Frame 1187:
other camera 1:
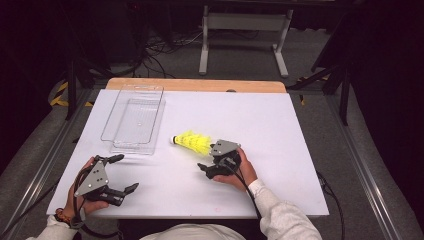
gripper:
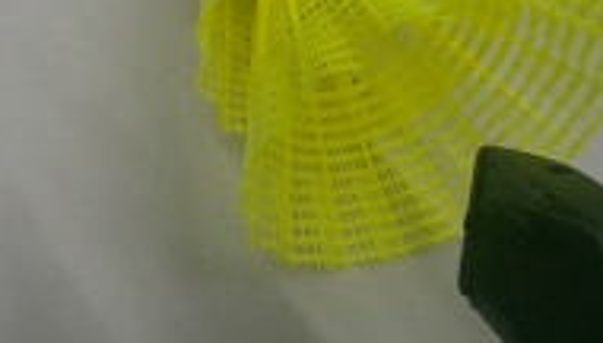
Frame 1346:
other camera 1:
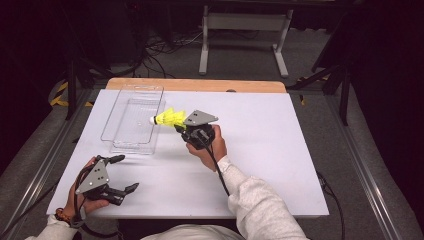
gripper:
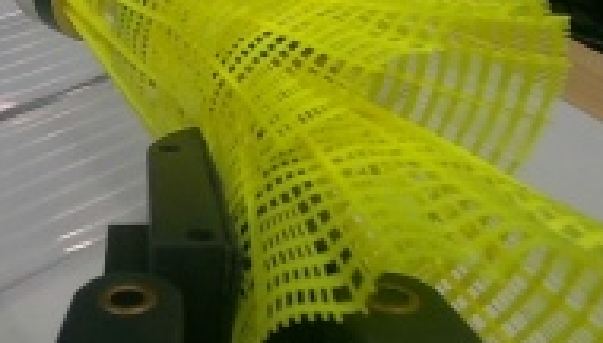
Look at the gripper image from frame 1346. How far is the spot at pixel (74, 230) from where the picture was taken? 246 millimeters
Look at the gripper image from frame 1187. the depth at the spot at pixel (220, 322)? 123 millimeters
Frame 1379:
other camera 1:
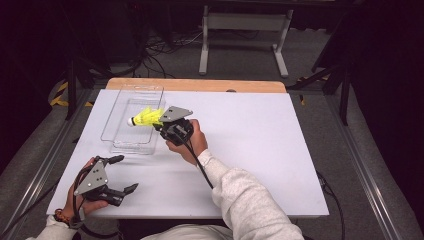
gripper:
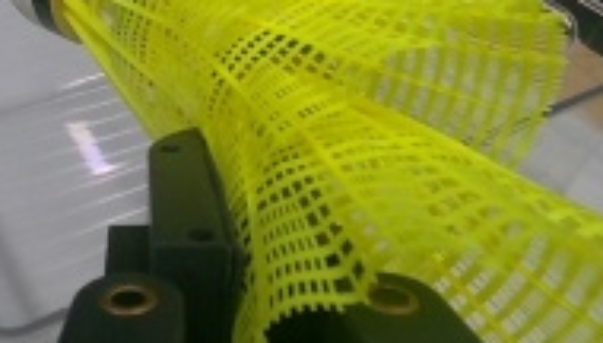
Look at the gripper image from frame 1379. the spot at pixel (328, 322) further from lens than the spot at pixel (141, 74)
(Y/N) N
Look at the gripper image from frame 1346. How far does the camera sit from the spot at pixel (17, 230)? 239 millimeters
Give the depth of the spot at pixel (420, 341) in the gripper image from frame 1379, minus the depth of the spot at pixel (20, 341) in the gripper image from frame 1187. -41 millimeters
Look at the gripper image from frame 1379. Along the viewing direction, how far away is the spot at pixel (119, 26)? 135 millimeters
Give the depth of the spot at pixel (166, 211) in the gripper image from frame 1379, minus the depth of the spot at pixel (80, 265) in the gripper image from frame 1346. -155 millimeters
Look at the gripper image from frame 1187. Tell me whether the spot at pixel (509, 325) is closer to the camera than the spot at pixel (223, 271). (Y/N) Y
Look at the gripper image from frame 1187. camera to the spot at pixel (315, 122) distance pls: 146 millimeters
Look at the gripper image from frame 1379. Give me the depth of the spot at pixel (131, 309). 68 millimeters
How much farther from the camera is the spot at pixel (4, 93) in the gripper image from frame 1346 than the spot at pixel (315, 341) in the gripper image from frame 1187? 164 millimeters
